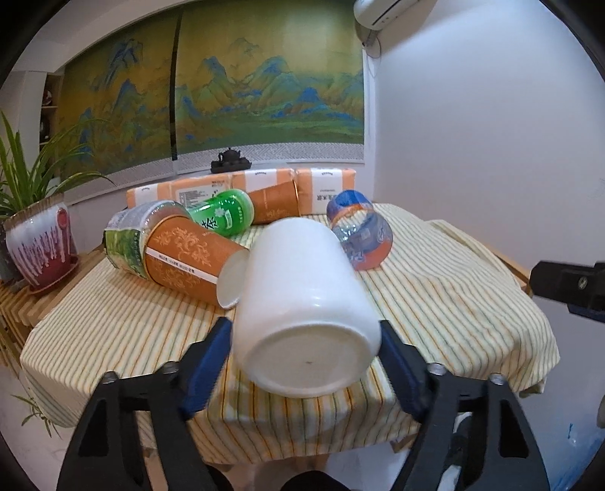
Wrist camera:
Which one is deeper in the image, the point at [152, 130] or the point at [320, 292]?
Between the point at [320, 292] and the point at [152, 130], the object deeper in the scene is the point at [152, 130].

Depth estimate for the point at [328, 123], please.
Looking through the camera, the point at [328, 123] is about 1.57 m away.

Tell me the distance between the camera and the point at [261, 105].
Along the camera's viewing axis, the point at [261, 105] is 1.45 m out.

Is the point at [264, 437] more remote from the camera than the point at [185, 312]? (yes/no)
no

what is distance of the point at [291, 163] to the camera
From the lens, the point at [291, 163] is about 1.69 m away.

